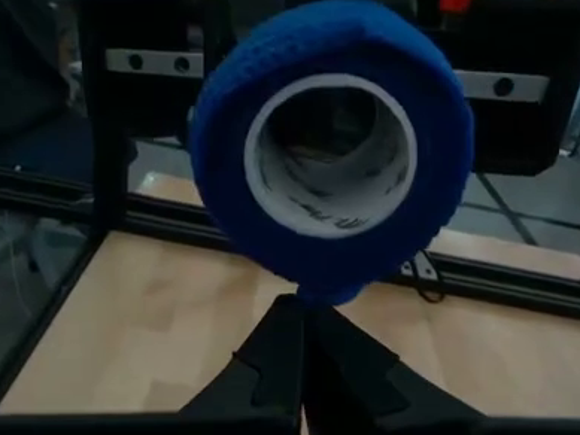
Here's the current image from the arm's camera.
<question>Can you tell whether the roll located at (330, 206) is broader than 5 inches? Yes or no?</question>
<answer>No.</answer>
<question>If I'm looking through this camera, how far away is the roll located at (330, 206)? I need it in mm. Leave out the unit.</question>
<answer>95</answer>
